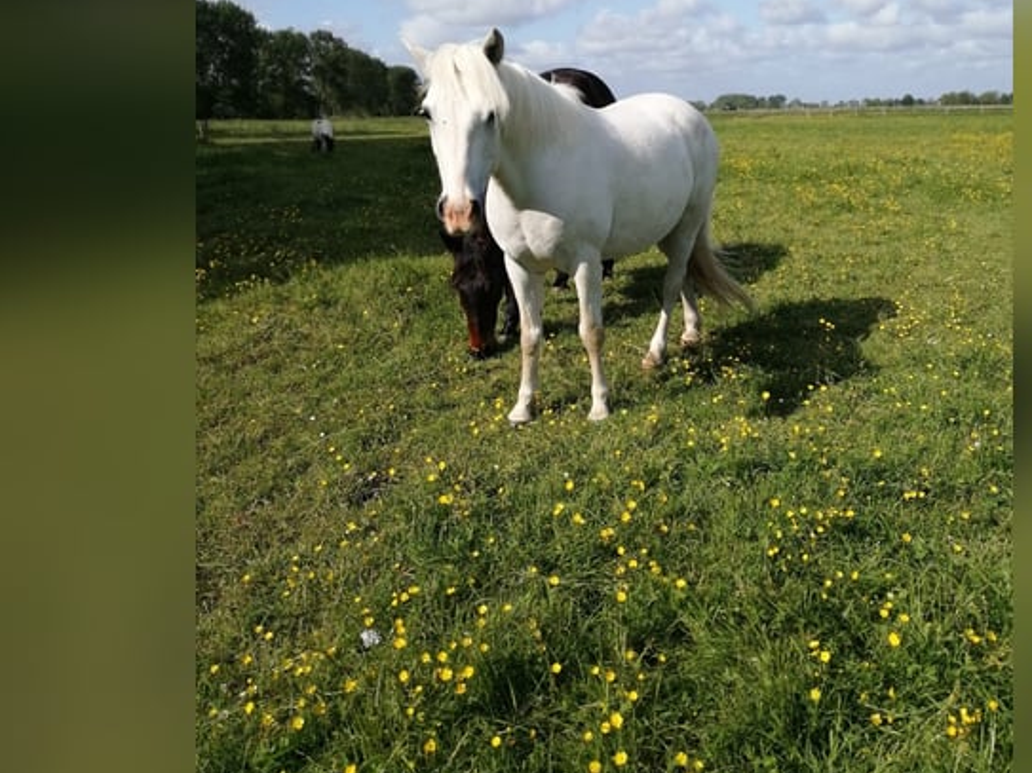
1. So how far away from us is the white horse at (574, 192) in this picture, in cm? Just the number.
337.2
